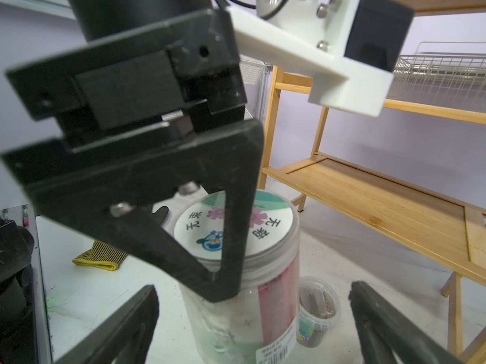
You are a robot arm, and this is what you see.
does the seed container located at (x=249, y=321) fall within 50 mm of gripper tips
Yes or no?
Yes
